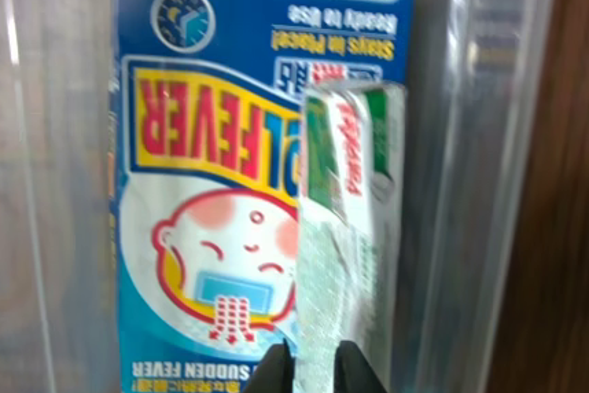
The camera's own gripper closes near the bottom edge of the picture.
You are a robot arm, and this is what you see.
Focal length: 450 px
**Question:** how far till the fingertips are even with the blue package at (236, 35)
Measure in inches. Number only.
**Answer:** 3.6

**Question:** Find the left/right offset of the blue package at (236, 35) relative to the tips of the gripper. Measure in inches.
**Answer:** left: 1.0

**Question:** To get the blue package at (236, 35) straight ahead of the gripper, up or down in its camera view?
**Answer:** up

